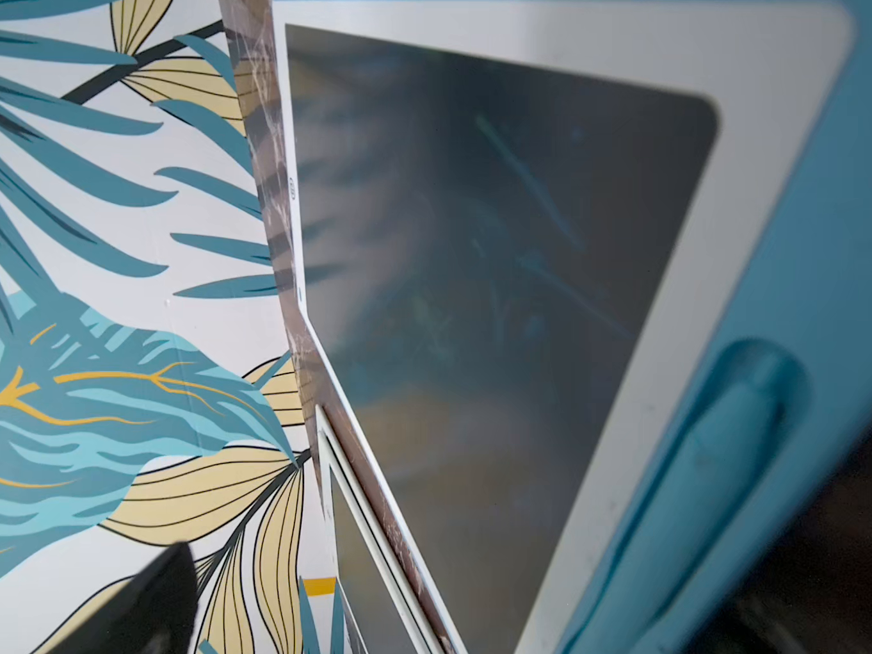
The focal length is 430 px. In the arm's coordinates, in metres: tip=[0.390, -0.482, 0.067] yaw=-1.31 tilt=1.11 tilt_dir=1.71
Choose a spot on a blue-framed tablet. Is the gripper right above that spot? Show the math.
Blue-framed tablet: pixel (729, 111)
Spot straight below the gripper: (535, 499)
Offset right in the picture: about 0.028 m
Offset up in the picture: about 0.083 m
Picture right, in the arm's axes = (cos(yaw), sin(yaw)) = (cos(-1.31), sin(-1.31)) = (0.258, -0.966)
Picture up, in the arm's axes = (-sin(yaw), cos(yaw)) = (0.966, 0.258)
Move = offset right * picture right + offset up * picture up = 0.028 * (0.258, -0.966) + 0.083 * (0.966, 0.258) = (0.087, -0.006) m
New position = tip + move = (0.390, -0.482) + (0.087, -0.006) = (0.477, -0.488) m
Distance to move = sqrt(0.087^2 + (-0.006)^2) = 0.087 m
Lined up (within 0.02 m)? 0.087 >= 0.02, so no
